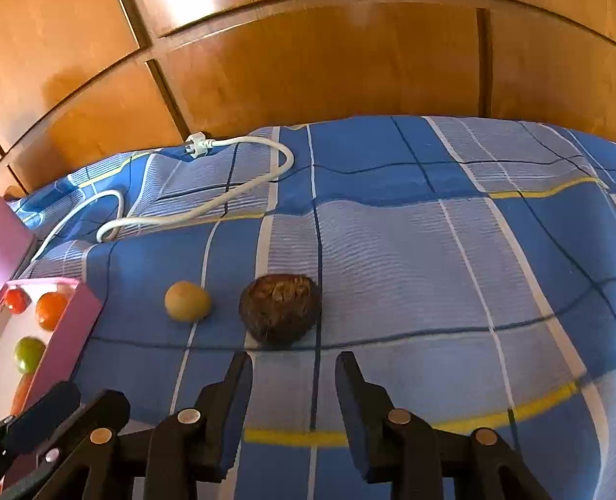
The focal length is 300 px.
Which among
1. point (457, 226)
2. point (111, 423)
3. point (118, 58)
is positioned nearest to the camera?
point (111, 423)

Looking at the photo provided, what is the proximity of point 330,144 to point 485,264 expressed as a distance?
181mm

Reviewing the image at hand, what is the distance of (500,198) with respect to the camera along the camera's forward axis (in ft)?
0.64

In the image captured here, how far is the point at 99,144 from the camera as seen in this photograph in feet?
1.12

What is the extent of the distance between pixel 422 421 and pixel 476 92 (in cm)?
38.1

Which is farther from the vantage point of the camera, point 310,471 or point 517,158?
point 517,158

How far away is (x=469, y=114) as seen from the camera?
318mm

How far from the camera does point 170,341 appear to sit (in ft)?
0.53

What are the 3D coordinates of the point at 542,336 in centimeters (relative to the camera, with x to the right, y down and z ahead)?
(12.7, 4.2, 11.9)

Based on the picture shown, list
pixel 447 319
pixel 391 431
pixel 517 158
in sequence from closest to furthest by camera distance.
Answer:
1. pixel 391 431
2. pixel 447 319
3. pixel 517 158

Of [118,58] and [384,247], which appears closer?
[384,247]

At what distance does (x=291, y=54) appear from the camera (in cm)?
28.3

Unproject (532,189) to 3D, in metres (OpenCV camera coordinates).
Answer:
(0.189, -0.056, 0.196)

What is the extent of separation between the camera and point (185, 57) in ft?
0.91

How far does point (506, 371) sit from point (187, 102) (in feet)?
1.32

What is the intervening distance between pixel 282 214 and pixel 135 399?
16.0 centimetres

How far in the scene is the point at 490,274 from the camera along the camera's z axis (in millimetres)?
154

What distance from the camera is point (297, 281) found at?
15.5cm

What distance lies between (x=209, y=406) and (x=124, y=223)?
0.19 m

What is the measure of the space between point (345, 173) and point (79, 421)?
0.24 metres

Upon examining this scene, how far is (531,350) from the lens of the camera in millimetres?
116

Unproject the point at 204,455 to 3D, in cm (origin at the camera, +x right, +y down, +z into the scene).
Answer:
(-2.6, 5.1, 5.9)

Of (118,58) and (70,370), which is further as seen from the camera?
(118,58)
